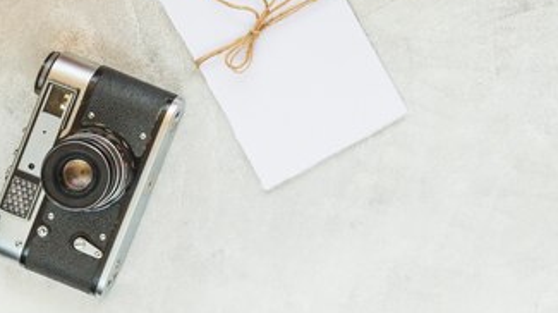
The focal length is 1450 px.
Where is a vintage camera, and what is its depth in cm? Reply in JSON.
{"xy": [81, 172], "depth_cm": 92.3}
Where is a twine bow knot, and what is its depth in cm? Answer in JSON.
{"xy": [268, 9], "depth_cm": 96.1}
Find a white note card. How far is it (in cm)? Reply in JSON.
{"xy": [291, 61], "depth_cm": 97.1}
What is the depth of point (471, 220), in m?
0.983
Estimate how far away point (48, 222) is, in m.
0.942
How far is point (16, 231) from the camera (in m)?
0.943
